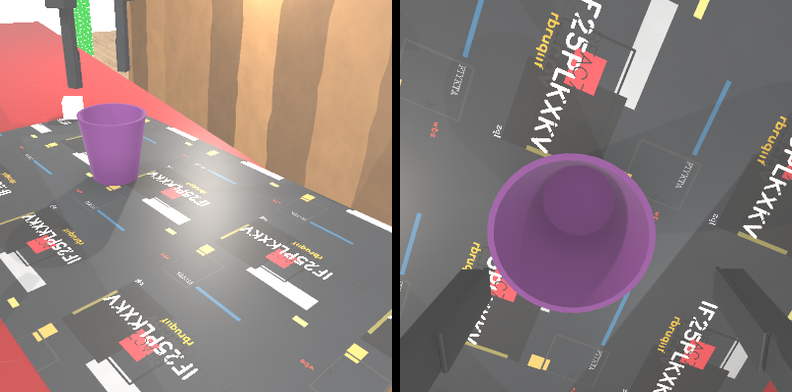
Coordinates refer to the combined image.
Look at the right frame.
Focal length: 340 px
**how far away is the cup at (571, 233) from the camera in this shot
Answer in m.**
Around 0.237 meters.

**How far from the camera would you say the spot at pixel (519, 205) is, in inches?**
Somewhere near 7.3 inches.

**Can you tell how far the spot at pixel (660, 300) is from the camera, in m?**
Estimated at 0.253 meters.

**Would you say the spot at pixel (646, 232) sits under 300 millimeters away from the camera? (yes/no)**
yes

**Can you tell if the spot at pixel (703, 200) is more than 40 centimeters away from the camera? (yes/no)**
no

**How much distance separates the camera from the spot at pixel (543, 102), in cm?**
The camera is 22.2 centimeters from the spot at pixel (543, 102).

